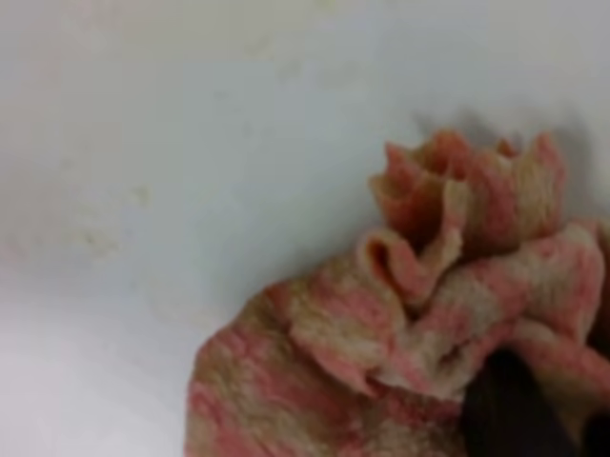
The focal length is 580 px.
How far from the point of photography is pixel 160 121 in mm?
102

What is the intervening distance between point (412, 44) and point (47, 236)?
0.075 meters

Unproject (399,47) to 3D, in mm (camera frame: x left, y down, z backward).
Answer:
(-18, -34, -99)

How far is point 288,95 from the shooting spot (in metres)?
0.101

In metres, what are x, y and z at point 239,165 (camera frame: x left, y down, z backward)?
(0.010, -0.014, -0.104)

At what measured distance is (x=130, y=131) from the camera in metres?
0.103

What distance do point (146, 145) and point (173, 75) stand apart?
0.013 m

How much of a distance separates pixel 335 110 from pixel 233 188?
2.3cm

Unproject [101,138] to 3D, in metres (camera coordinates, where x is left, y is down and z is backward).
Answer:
(0.034, -0.019, -0.104)

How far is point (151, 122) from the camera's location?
0.102 meters

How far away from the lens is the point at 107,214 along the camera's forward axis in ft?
0.353

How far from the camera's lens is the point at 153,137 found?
10.3 cm

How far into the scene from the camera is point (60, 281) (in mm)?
111

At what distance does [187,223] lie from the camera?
0.107 m

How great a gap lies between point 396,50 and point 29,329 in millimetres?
86

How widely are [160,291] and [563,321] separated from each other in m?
0.072

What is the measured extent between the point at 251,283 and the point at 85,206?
0.034 meters

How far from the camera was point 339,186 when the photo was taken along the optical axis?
0.106 m
